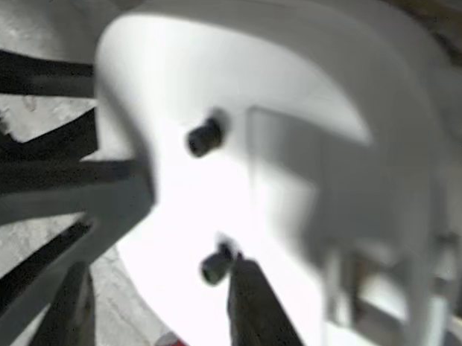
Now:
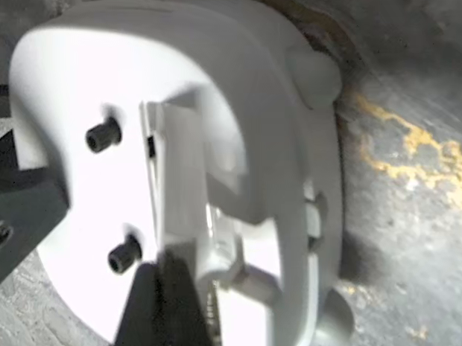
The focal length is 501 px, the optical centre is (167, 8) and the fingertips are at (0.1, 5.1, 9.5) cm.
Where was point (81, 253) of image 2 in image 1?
[170, 261]
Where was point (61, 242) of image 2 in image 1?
[145, 239]
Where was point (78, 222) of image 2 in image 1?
[166, 223]
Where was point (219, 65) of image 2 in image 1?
[348, 77]
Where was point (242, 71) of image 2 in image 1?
[374, 85]
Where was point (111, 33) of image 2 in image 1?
[221, 29]
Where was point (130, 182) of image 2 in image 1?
[229, 190]
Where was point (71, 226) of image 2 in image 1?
[156, 224]
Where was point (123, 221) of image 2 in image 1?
[217, 230]
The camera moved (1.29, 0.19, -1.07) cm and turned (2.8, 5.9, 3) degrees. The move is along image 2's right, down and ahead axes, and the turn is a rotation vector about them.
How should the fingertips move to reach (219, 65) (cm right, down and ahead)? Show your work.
Match in image 1: (348, 77)
Lens distortion: small
Corrected for the turn = (348, 77) rotated by (-2.8, -5.9, -3) degrees = (297, 92)
Parallax in x = 297 − 219 = 78 px
Pixels from centre = 297 − 167 = 130 px
Depth = (focal length × move right − pixels from centre × move ahead) / parallax = (501 × 1.29 − 130 × (-1.07)) / 78 = (646.29 − (-139.1)) / 78 = 785.39 / 78 = 10.1 cm
Right of the camera = (x − centre x) × depth / focal length = (219 − 167) × 10.1 / 501 = 1.0 cm
Down from the camera = (y − centre y) × depth / focal length = (65 − 8) × 10.1 / 501 = 1.1 cm
Offset = (right, down, depth) − fingertips = (1.0, 1.1, 10.1) − (0.1, 5.1, 9.5) = (0.9, -4.0, 0.6) cm
If I closed now, would that point be between the fingertips? no
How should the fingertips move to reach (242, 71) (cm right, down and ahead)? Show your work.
Match in image 1: (374, 85)
Lens distortion: small
Corrected for the turn = (374, 85) rotated by (-2.8, -5.9, -3) degrees = (321, 98)
Parallax in x = 321 − 242 = 79 px
Pixels from centre = 321 − 167 = 154 px
Depth = (focal length × move right − pixels from centre × move ahead) / parallax = (501 × 1.29 − 154 × (-1.07)) / 79 = (646.29 − (-164.78)) / 79 = 811.07 / 79 = 10.3 cm
Right of the camera = (x − centre x) × depth / focal length = (242 − 167) × 10.3 / 501 = 1.5 cm
Down from the camera = (y − centre y) × depth / focal length = (71 − 8) × 10.3 / 501 = 1.3 cm
Offset = (right, down, depth) − fingertips = (1.5, 1.3, 10.3) − (0.1, 5.1, 9.5) = (1.4, -3.8, 0.8) cm
If I closed now, would that point be between the fingertips? no
